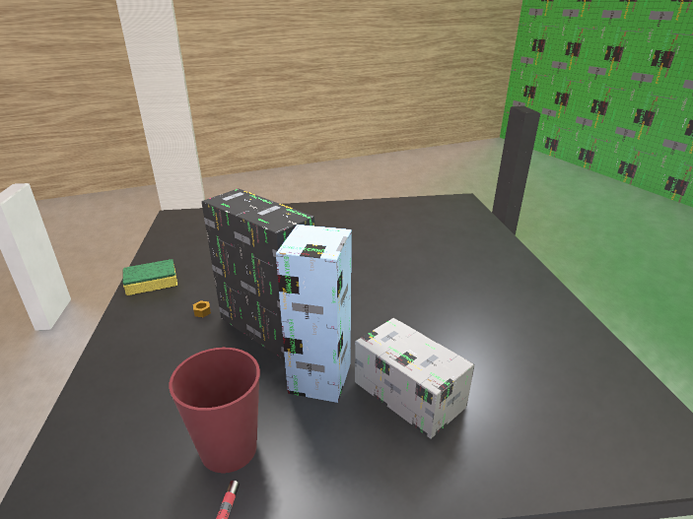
dist the battery seen at column 227, row 503 to the nut seen at column 201, row 308 (mm):
346
estimated depth of the battery seen at column 227, row 503 (mm):
450
distance from camera to the box seen at column 249, row 261 (mm):
609
range to point column 352, row 360 (mm):
649
estimated depth of point column 383, row 373 (mm):
557
point column 173, row 378 or point column 209, row 313 in front:
point column 173, row 378
depth to the nut seen at column 201, row 308 (mm):
733
